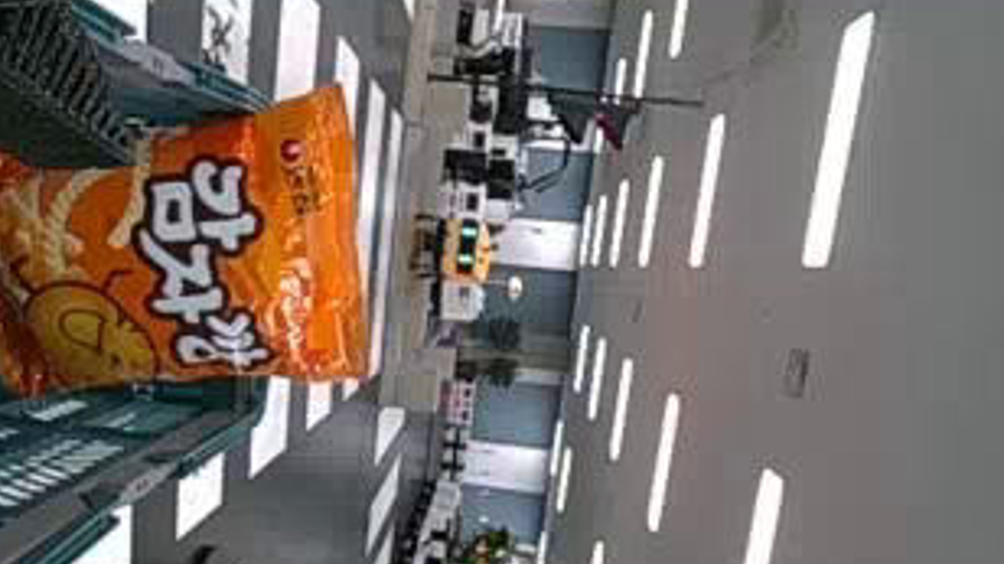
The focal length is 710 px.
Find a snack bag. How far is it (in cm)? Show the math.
Location: (164, 268)
Endpoints: (145, 140), (169, 380)
Size in the image = √((169 - 145)² + (380 - 140)²) = 241 px
Actual size ≈ 13.5 cm
Distance = focal length · actual size / size in the image = 710 · 13.5 / 241 = 39.8 cm
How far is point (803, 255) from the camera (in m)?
3.917
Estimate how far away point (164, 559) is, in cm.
246.3
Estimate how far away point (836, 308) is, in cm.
347.5
